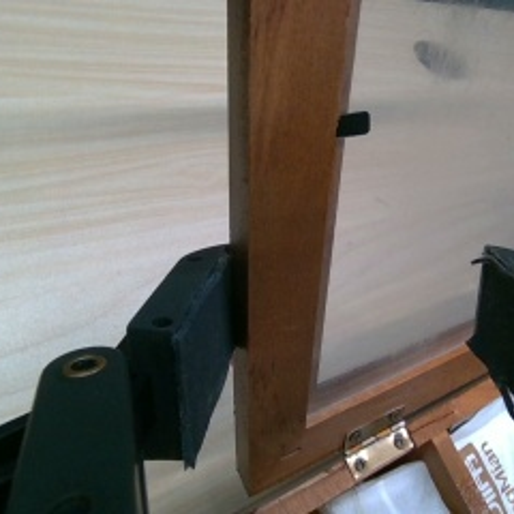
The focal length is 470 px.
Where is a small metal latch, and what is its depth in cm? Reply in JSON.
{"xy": [378, 444], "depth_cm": 14.6}
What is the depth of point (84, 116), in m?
0.232
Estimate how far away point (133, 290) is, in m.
0.195
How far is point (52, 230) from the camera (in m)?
0.196
